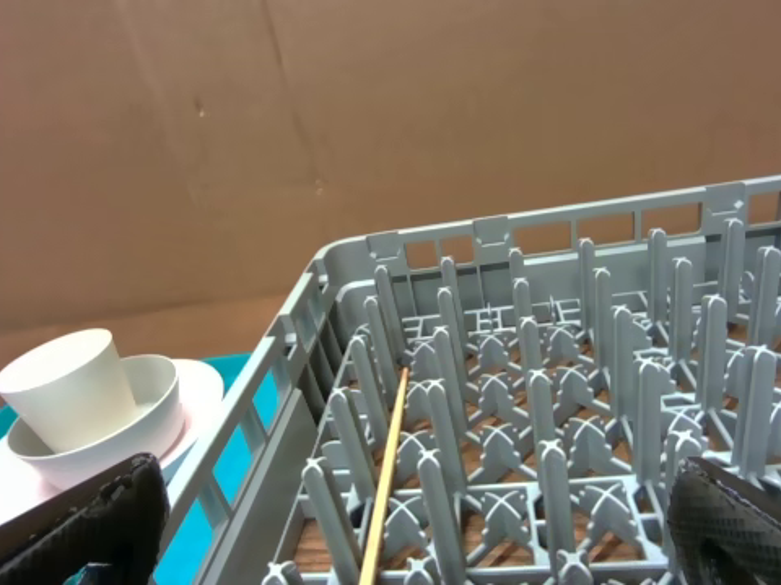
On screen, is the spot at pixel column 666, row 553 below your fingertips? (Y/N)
Y.
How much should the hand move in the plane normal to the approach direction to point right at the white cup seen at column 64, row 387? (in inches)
It's 9.5 in left and 5.4 in down.
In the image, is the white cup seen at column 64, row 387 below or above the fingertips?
The white cup seen at column 64, row 387 appears above the fingertips in the image.
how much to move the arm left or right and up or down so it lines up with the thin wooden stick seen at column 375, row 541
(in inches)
Slide 0.8 in left and 6.2 in down.
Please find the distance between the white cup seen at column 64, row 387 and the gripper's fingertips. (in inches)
14.0 in.
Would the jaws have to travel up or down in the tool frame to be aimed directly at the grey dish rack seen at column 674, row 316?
Go down.
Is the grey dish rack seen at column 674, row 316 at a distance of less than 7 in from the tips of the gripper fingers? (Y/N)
N.
